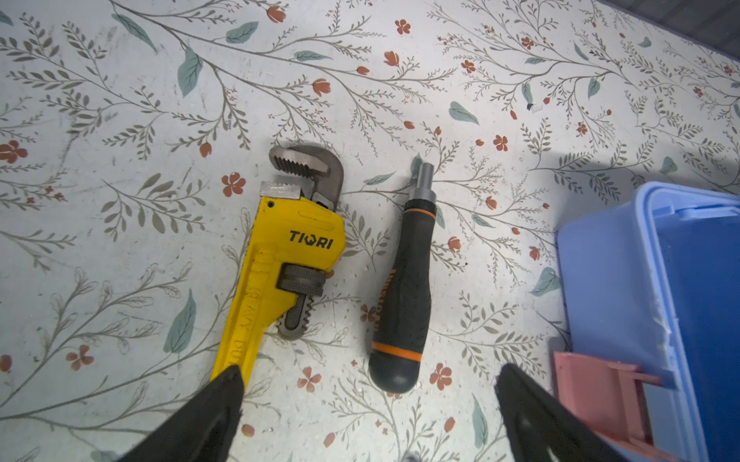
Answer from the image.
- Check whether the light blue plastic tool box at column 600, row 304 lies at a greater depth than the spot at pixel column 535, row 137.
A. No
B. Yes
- A.
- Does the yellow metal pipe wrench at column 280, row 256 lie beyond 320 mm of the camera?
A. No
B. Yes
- A.
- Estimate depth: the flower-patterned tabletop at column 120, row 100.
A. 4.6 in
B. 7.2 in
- B.
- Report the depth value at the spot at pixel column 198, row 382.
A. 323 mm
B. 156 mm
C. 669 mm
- B.
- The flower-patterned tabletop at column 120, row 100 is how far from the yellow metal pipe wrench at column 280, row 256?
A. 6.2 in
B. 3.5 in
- A.
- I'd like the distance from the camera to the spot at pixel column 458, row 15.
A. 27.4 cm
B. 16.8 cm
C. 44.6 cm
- A.
